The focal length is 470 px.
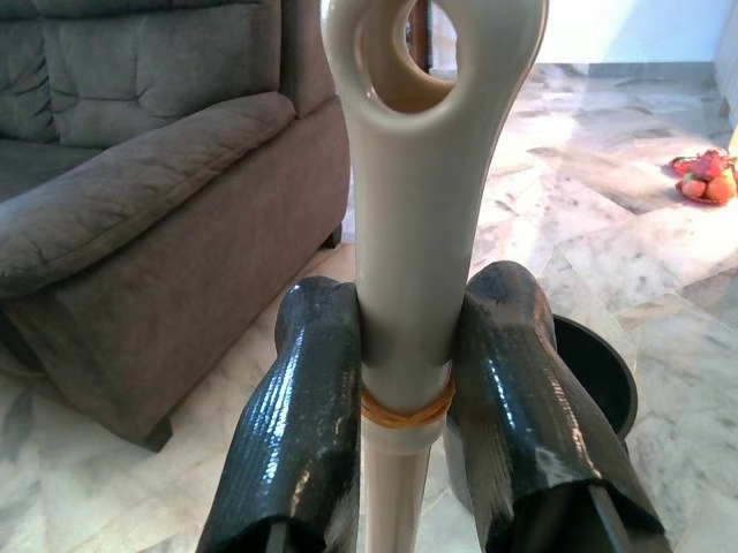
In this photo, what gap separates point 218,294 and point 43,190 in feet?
1.144

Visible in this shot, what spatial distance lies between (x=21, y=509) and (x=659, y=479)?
1.173 meters

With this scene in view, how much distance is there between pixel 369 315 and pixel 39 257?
0.777 m

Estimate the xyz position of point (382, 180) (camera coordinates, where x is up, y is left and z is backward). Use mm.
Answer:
(14, -2, -70)

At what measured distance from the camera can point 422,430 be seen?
0.107m

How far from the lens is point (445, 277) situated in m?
0.079

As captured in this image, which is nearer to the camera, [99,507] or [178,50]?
[99,507]

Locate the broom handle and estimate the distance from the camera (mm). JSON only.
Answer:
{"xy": [422, 172], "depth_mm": 66}

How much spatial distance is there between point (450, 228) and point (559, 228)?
1519 mm

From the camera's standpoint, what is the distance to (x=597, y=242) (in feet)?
4.548

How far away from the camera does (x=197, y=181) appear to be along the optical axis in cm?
85.7

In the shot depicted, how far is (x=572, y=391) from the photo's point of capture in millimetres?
63

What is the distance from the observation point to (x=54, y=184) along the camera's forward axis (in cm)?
80.3

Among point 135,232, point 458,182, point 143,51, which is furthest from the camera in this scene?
point 143,51

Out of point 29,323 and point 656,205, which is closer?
point 29,323

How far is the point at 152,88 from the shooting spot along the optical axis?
1083 mm

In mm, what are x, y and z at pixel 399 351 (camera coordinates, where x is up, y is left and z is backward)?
(-15, -5, -89)

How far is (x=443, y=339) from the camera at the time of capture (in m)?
0.089
